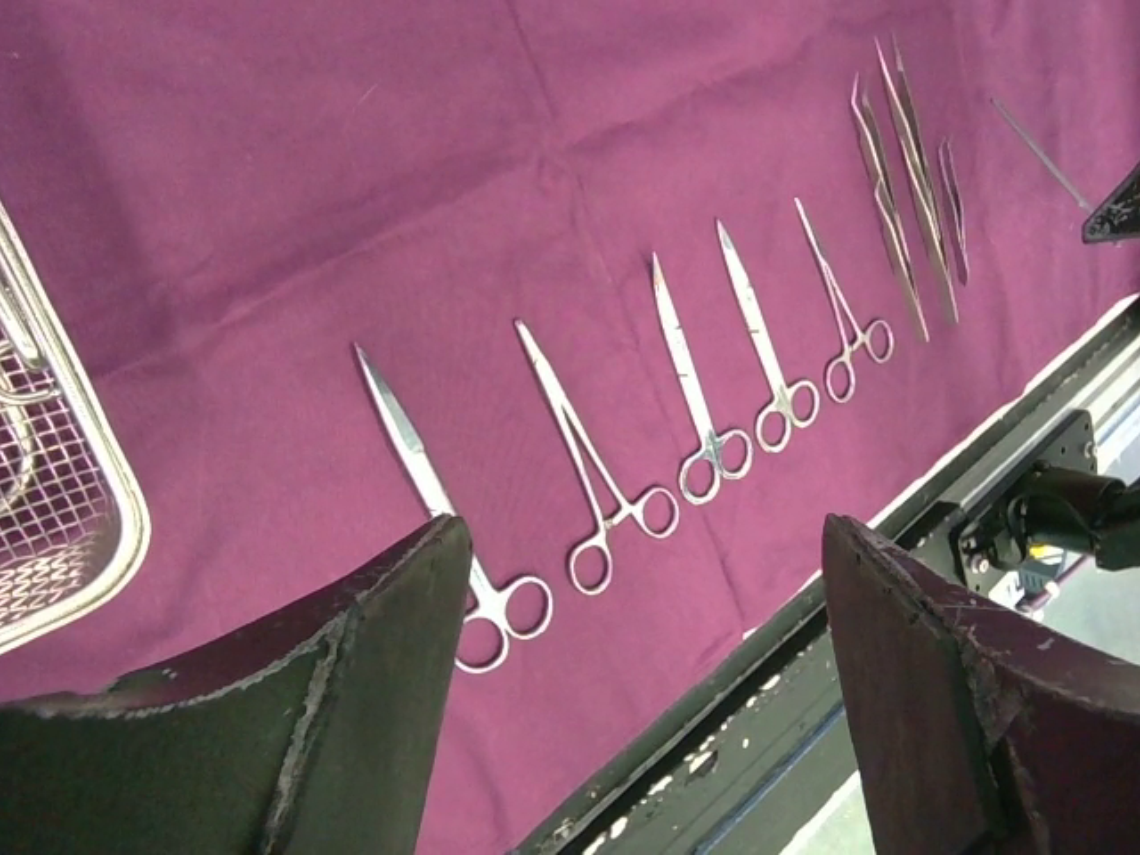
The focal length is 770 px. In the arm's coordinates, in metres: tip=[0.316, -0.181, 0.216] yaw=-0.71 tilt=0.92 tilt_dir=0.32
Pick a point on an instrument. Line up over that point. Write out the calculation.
Instrument: pixel (490, 597)
Going straight down, the gripper lands at: (367, 427)
Offset right in the picture ≈ 0.053 m
Offset up in the picture ≈ -0.082 m
Picture right, in the arm's axes = (cos(yaw), sin(yaw)) = (cos(-0.71), sin(-0.71)) = (0.758, -0.652)
Picture up, in the arm's axes = (-sin(yaw), cos(yaw)) = (0.652, 0.758)
Move = offset right × picture right + offset up × picture up = 0.053 × (0.758, -0.652) + (-0.082) × (0.652, 0.758) = (-0.013, -0.097) m
Target = tip + move = (0.316, -0.181) + (-0.013, -0.097) = (0.303, -0.278) m
Distance to move = √((-0.013)² + (-0.097)²) = 0.098 m
Already lined up (within 0.02 m)? 0.098 ≥ 0.02, so no
